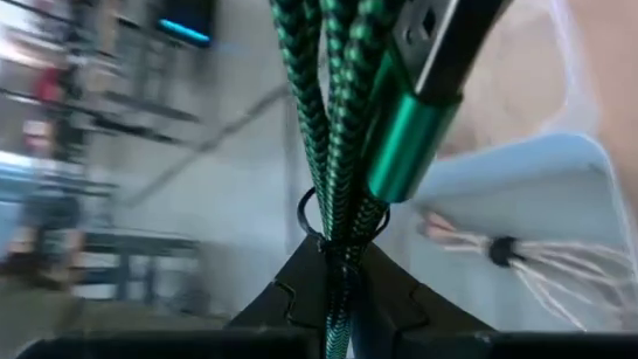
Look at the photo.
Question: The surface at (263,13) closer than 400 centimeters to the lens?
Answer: Yep.

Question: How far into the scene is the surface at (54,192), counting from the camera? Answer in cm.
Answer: 289.0 centimeters from the camera.

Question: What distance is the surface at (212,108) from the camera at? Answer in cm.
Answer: Around 325.4 centimeters.

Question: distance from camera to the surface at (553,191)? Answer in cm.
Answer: 28.5 centimeters or so.

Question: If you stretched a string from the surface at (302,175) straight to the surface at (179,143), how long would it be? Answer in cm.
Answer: My estimate is 211.5 centimeters.

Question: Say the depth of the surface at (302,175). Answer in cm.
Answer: Roughly 205.2 centimeters from the viewpoint.

